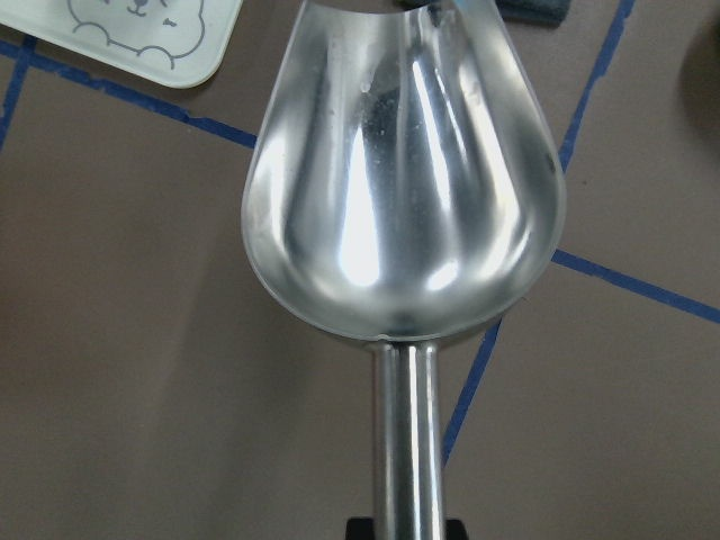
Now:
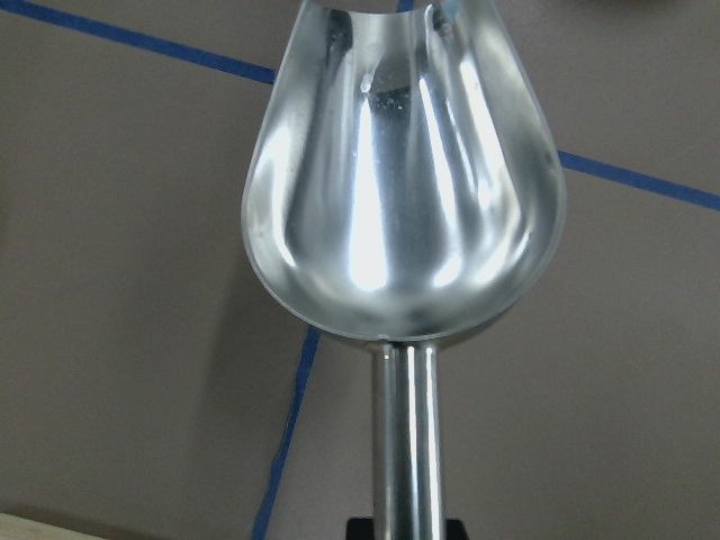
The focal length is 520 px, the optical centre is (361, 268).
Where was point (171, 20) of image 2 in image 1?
hidden
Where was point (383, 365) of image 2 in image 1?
on the gripper
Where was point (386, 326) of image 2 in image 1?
moved
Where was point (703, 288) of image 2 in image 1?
out of view
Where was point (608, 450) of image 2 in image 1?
out of view
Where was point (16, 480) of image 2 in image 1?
out of view
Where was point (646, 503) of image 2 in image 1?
out of view
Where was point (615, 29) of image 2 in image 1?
out of view
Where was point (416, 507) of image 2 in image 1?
moved
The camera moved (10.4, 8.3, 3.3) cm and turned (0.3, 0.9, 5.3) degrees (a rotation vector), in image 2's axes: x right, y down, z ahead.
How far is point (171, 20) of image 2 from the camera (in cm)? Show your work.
In image 1: hidden, so can't triangulate
Depth ≈ 34.6 cm
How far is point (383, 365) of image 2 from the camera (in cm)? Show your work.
In image 1: it moves with the camera, so can't triangulate
Depth ≈ 14.3 cm
